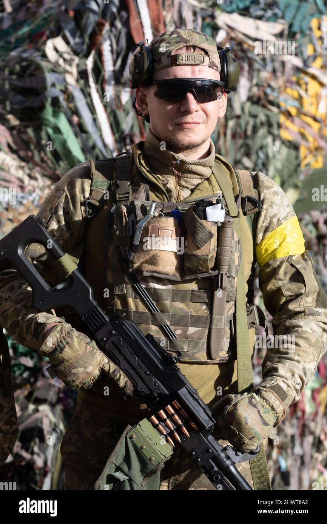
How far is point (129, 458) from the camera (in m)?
2.096
